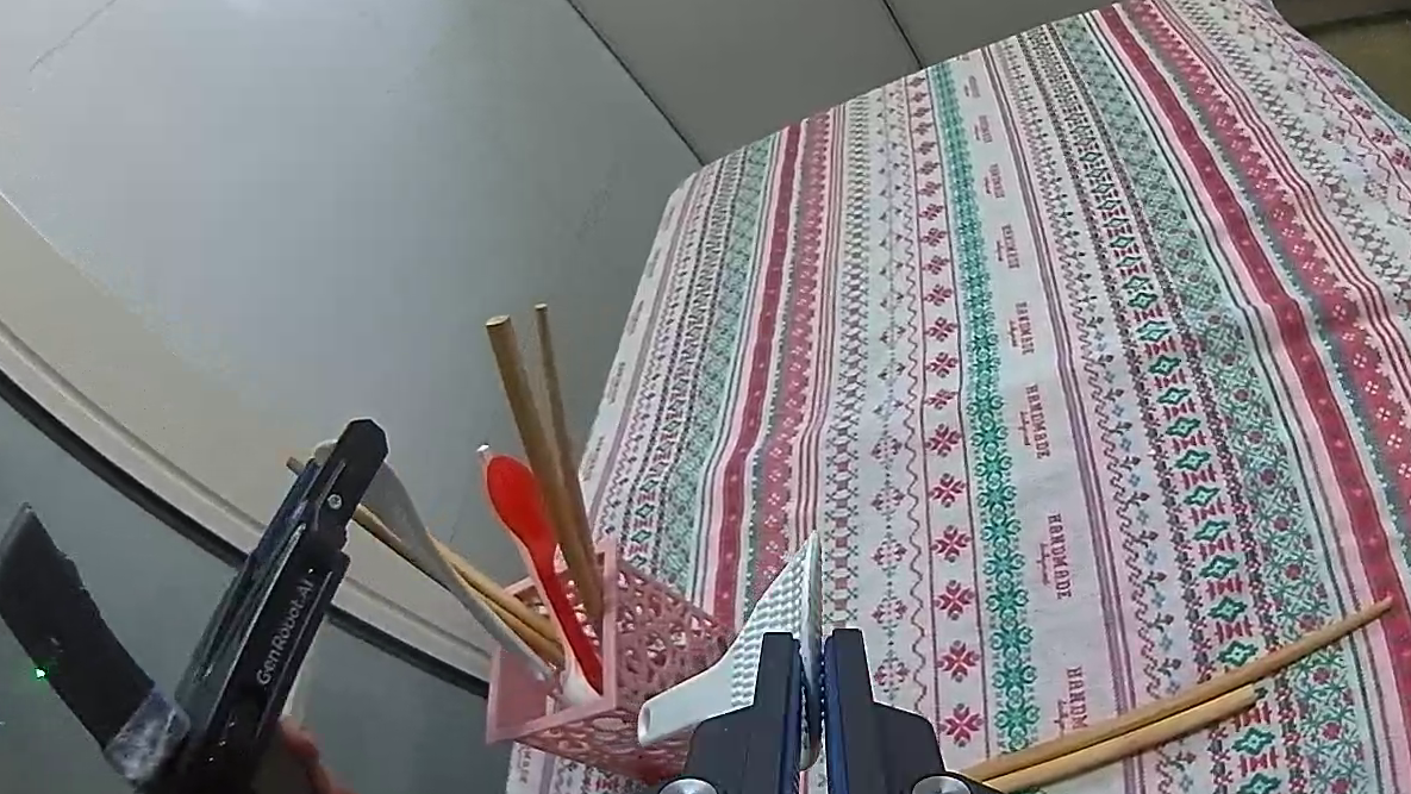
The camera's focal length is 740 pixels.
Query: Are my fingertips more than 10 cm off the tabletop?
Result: yes
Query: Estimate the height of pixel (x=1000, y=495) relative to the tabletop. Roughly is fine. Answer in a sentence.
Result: Its height is 0 cm.
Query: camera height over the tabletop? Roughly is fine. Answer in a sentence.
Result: It's 29 cm up.
